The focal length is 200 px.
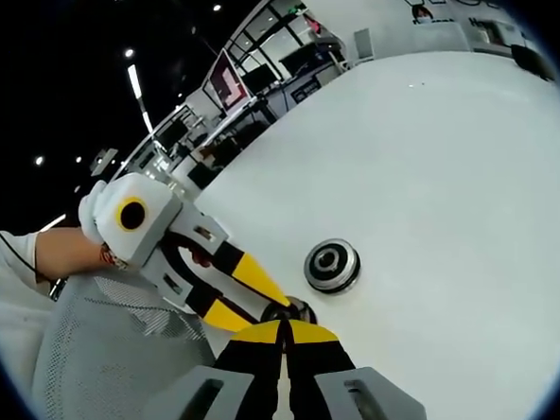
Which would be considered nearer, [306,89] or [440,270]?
[440,270]

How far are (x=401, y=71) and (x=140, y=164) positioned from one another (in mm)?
5858

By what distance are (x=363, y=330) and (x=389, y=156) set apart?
192mm

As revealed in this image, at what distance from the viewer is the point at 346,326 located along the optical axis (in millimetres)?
116

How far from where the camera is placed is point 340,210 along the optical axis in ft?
0.651

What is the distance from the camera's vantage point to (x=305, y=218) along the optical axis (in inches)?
8.70

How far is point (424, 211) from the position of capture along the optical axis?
0.137 metres

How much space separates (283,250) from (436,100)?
0.353 meters

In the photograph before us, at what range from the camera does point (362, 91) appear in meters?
0.432

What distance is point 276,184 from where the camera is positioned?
1.043ft

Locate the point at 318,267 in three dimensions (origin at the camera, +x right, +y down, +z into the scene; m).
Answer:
(0.028, 0.042, 0.142)

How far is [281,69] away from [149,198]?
4.140 meters

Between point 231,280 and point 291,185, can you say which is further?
point 291,185

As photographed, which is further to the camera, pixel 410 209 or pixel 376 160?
pixel 376 160

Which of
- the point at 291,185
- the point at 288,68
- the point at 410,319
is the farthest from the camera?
the point at 288,68

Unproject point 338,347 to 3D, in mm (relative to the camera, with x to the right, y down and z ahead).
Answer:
(24, 57, 67)

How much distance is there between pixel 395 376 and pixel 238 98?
843 millimetres

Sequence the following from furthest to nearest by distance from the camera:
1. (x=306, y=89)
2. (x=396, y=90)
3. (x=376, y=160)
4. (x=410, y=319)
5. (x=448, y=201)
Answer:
(x=306, y=89), (x=396, y=90), (x=376, y=160), (x=448, y=201), (x=410, y=319)

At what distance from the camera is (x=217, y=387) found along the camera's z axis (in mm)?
42

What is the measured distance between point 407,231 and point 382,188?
60mm

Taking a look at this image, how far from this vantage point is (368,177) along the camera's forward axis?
0.206 meters

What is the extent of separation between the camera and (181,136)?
3.197 meters

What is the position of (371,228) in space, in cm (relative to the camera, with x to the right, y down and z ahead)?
(7.9, 1.5, 16.1)
